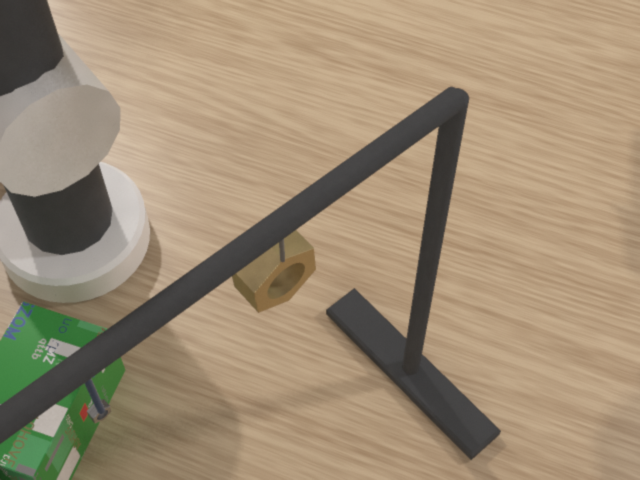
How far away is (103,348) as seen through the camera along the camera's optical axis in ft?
1.42

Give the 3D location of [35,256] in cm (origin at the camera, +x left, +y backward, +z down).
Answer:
(22.2, -80.3, 1.3)

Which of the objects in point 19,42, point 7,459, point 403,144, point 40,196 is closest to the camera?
point 403,144

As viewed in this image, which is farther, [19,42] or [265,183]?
[265,183]

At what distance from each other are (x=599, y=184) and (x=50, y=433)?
0.50 meters

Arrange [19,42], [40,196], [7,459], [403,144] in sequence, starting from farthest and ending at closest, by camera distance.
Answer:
[40,196], [7,459], [19,42], [403,144]

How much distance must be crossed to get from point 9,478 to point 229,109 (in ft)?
1.26

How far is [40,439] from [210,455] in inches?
5.02

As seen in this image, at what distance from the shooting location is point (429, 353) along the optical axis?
2.612 feet

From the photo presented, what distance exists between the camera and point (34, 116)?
2.115 feet

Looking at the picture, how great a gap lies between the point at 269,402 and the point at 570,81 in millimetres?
416

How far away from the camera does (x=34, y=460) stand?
67.8 centimetres

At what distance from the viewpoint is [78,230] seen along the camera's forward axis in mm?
783

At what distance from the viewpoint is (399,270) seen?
2.744 feet

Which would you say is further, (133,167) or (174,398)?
(133,167)

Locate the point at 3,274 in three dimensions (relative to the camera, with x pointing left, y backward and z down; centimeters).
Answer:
(25.7, -83.5, 2.8)

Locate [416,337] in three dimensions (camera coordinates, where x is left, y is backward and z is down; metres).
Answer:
(-0.068, -0.721, 0.068)

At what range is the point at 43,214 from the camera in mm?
756

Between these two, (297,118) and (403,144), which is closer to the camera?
(403,144)

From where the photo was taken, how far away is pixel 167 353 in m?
0.80

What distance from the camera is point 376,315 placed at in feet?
2.63

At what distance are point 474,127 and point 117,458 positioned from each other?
420mm

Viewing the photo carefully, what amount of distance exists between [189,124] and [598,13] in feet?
1.34
